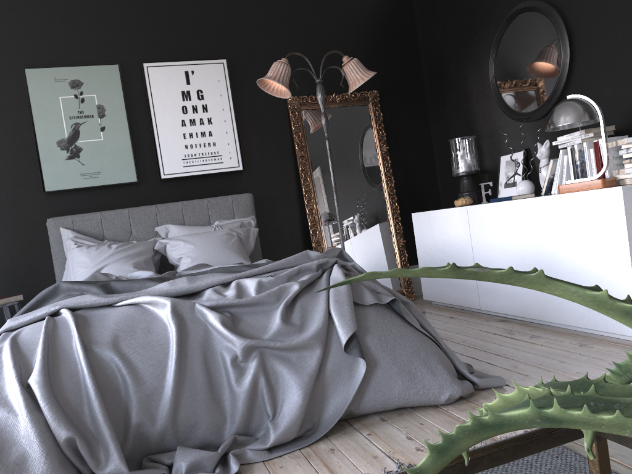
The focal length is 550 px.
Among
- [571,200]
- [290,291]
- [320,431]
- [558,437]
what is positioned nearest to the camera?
[558,437]

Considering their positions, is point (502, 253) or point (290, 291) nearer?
point (290, 291)

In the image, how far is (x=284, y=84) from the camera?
4.59m

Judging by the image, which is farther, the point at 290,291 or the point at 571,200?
the point at 571,200

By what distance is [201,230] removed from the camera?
480 cm

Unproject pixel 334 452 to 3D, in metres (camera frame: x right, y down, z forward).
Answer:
(0.08, 0.83, 2.21)

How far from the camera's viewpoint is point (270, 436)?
7.53 ft

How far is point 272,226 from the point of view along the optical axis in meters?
5.37

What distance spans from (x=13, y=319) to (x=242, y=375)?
1.20 meters

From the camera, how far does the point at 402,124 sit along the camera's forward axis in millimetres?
5807

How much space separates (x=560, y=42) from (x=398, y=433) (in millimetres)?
3156

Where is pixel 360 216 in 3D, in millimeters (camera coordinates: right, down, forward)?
(444, -318, 5508)

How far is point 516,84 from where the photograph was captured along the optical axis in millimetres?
4509

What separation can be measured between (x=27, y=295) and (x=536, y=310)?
410 centimetres

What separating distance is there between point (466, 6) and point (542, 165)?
196 cm

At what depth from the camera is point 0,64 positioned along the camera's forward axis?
15.2ft

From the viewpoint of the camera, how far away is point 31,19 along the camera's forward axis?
15.5ft

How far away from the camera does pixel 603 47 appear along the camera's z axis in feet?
12.2

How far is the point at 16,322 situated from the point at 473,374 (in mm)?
2257

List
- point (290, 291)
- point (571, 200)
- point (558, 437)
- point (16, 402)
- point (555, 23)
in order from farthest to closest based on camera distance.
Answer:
point (555, 23)
point (571, 200)
point (290, 291)
point (16, 402)
point (558, 437)

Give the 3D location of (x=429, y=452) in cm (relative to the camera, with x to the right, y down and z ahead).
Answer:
(5, 9, 25)

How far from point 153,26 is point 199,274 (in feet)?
10.2

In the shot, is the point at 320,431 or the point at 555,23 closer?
the point at 320,431
